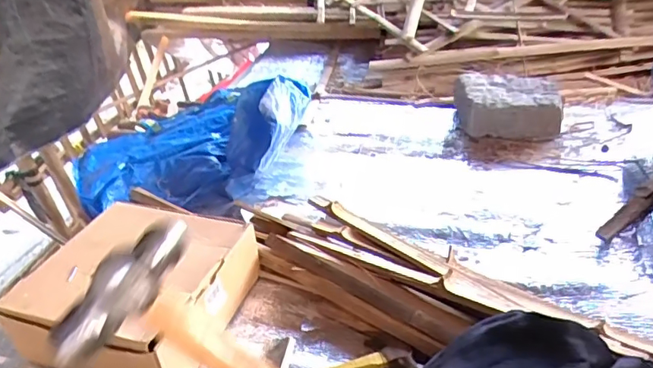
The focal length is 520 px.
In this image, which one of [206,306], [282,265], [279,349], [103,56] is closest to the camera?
[279,349]

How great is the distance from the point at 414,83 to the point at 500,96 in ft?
0.958

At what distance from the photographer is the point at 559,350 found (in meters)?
0.462

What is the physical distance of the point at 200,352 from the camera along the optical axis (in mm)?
254

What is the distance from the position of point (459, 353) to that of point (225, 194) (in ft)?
1.975

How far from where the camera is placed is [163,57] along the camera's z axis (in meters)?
2.009

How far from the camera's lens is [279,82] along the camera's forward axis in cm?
102.7

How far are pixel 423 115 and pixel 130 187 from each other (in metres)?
0.642

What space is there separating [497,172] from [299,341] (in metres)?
0.519

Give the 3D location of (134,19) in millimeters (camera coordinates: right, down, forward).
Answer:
(-658, -564, 1800)

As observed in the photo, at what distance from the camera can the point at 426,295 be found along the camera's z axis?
708mm

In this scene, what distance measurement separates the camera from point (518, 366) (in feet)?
1.541

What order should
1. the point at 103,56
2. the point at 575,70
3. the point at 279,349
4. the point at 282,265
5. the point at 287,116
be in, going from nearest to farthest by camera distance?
the point at 279,349 → the point at 282,265 → the point at 287,116 → the point at 575,70 → the point at 103,56

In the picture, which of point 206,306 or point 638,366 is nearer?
point 638,366

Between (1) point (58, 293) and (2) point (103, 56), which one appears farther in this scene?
(2) point (103, 56)

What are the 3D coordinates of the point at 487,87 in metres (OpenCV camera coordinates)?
(0.343, -0.206, 1.115)

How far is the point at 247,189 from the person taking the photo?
3.314 ft

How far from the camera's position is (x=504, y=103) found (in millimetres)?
1070

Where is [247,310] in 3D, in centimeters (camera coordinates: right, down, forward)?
(-12.0, 19.1, 79.2)

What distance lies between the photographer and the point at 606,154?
0.963 m

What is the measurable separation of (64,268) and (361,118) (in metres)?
0.705

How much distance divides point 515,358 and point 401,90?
37.82 inches

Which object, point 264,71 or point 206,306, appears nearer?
point 206,306
